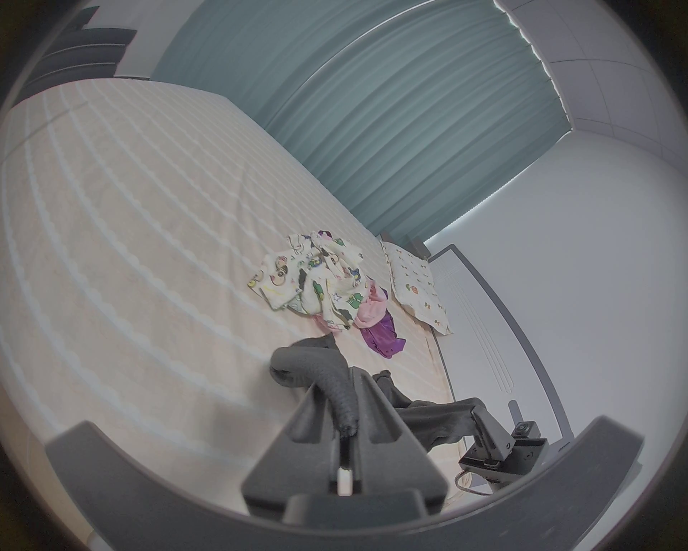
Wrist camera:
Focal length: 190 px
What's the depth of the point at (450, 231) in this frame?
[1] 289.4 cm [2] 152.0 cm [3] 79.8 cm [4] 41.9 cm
[2]
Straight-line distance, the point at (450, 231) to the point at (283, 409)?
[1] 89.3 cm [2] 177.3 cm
[2]
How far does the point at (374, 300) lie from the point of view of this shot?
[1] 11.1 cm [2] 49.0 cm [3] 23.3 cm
[2]
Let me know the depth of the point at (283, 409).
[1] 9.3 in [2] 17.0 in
[1]
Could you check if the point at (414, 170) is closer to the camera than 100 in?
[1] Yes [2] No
[1]
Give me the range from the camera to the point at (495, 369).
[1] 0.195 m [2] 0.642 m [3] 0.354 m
[2]
